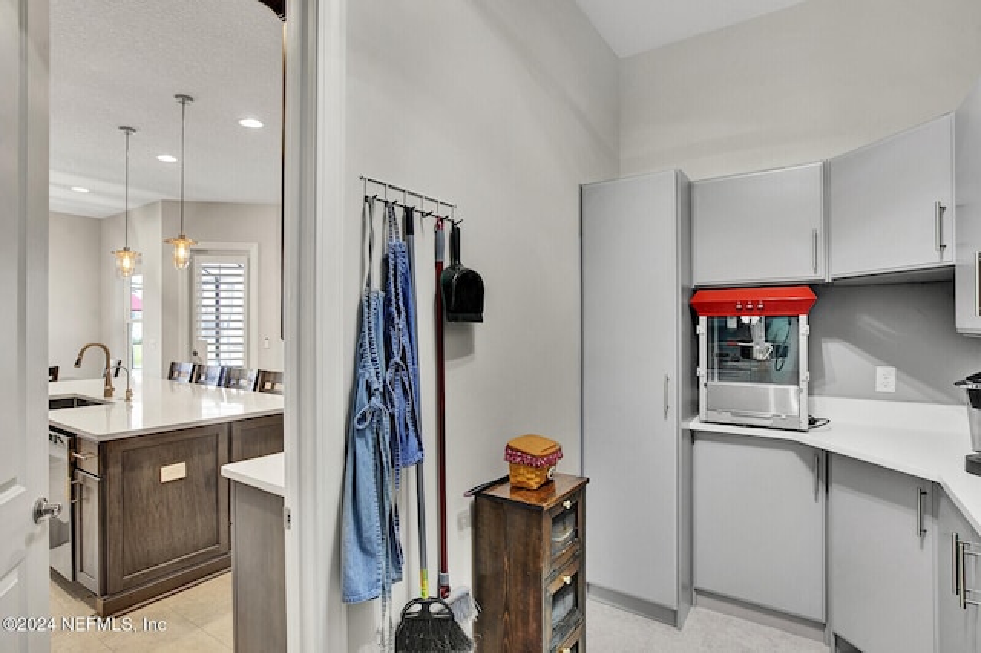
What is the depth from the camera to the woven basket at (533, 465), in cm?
192.6
